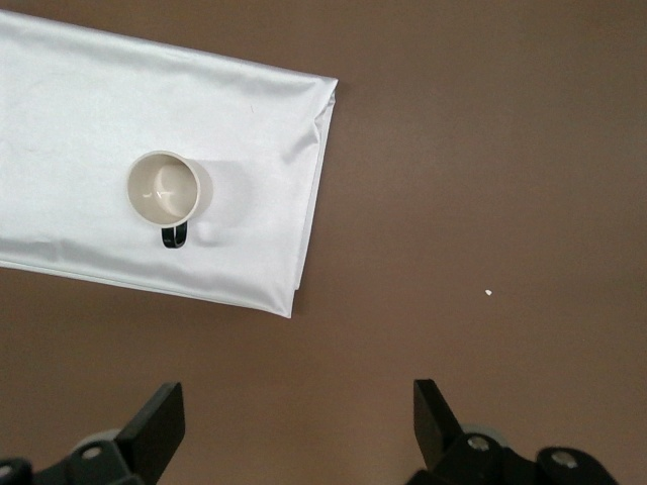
For this image, determine the depth of the spot at pixel column 450, row 110. Use a full sentence. The camera is separated from the spot at pixel column 450, row 110 by 56.7 cm.
Checking: how far is the spot at pixel column 446, row 95 from the spot at pixel column 193, row 157? Use a full sentence. The Euclidean distance from the spot at pixel column 446, row 95 to the spot at pixel column 193, row 157 measures 37.6 cm.
Where in the image do you see the white mug, and how far from the camera (in cm)? column 165, row 190, 56.8 cm
